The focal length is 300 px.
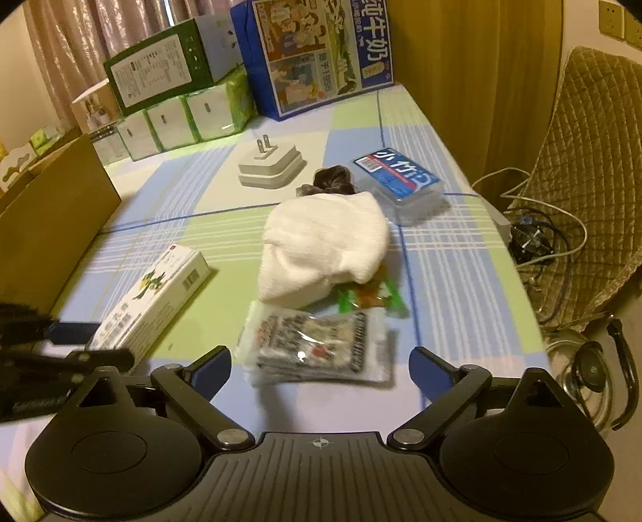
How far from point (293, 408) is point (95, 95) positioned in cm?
65.9

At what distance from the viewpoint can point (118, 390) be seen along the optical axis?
65mm

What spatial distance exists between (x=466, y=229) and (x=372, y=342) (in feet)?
0.50

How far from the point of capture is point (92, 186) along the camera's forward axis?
319 mm

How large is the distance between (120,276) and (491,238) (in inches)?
14.61

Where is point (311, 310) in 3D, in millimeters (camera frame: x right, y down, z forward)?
(-6, 23, 212)

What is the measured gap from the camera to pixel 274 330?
0.587 feet

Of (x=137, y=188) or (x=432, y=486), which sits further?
(x=137, y=188)

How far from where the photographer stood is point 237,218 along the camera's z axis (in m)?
0.30

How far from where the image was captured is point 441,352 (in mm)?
177

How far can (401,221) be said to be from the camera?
253 mm

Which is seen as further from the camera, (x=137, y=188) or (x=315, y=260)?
(x=137, y=188)

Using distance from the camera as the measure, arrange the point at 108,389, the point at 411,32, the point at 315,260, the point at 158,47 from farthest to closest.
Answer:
the point at 411,32 → the point at 158,47 → the point at 315,260 → the point at 108,389

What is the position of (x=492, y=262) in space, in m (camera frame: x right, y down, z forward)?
(0.141, -0.013, 0.217)

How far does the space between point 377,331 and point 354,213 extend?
8.8 cm

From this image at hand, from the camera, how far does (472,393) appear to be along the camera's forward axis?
0.07m

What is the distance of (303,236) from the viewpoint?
0.20 m

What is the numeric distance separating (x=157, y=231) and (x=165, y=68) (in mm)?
296

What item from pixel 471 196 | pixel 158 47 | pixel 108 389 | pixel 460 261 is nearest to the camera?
pixel 108 389

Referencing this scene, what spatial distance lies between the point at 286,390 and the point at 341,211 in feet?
0.42

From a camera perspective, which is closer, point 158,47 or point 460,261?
point 460,261

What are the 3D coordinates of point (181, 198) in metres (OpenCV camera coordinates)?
(-0.179, -0.103, 0.350)

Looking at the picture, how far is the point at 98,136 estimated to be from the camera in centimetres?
46.7
